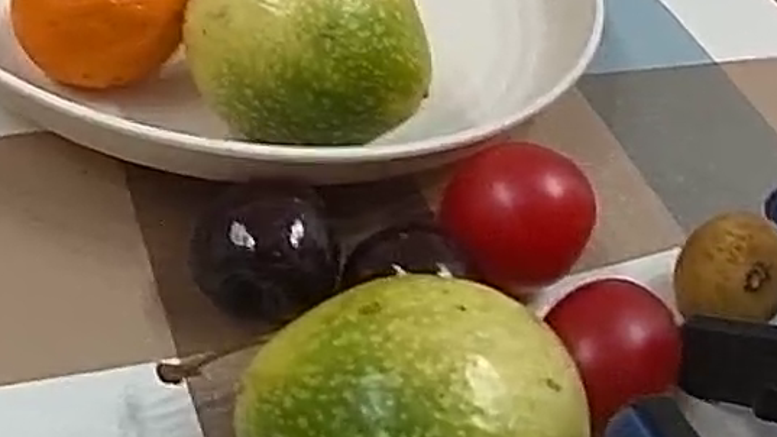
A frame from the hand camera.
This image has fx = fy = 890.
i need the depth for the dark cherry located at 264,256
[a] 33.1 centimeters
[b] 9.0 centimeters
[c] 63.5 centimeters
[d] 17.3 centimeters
d
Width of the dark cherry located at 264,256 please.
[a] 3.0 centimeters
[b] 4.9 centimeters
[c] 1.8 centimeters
a
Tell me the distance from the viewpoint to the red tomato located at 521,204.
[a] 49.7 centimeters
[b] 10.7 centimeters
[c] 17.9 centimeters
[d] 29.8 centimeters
c
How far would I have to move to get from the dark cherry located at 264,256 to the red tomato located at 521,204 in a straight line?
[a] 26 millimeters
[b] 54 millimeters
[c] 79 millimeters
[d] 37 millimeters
b
